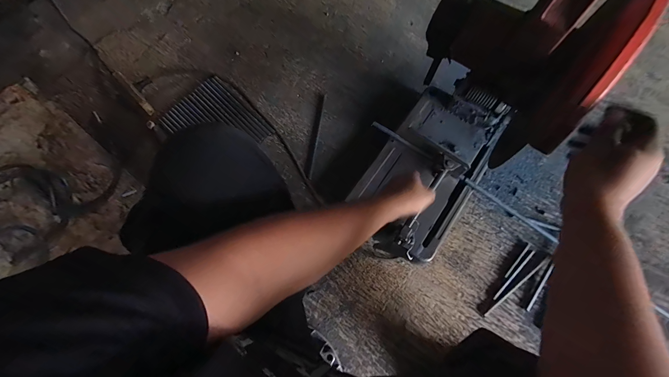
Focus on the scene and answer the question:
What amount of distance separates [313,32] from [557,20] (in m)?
0.798

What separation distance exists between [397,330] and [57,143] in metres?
1.070

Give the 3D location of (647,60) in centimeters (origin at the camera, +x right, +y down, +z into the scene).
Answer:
(104.2, -42.4, 93.7)

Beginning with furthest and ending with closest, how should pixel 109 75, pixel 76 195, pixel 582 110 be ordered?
1. pixel 109 75
2. pixel 76 195
3. pixel 582 110

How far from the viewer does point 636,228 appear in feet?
2.499

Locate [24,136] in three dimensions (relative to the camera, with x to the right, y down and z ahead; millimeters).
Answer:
(-920, -153, 836)

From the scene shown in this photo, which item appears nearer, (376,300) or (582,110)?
(582,110)

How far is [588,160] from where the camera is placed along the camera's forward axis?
0.303 metres

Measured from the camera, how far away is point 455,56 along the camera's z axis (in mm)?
520

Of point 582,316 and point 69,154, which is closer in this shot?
point 582,316

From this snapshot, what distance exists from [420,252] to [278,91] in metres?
0.631

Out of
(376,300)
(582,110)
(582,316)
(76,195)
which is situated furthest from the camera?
(76,195)

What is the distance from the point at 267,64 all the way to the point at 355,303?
0.766 meters

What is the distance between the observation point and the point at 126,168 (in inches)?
31.35

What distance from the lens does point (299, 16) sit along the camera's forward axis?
0.969 meters

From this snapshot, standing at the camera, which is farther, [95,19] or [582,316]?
[95,19]

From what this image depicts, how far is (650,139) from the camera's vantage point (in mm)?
287

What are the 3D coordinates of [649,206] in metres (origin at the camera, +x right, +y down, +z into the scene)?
(0.869, 0.050, 0.776)

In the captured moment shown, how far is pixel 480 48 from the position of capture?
0.489m

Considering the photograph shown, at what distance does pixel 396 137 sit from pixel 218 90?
1.845 ft

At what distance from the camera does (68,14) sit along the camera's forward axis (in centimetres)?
98.2

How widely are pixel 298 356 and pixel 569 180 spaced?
35.0cm

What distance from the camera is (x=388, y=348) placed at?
26.48 inches
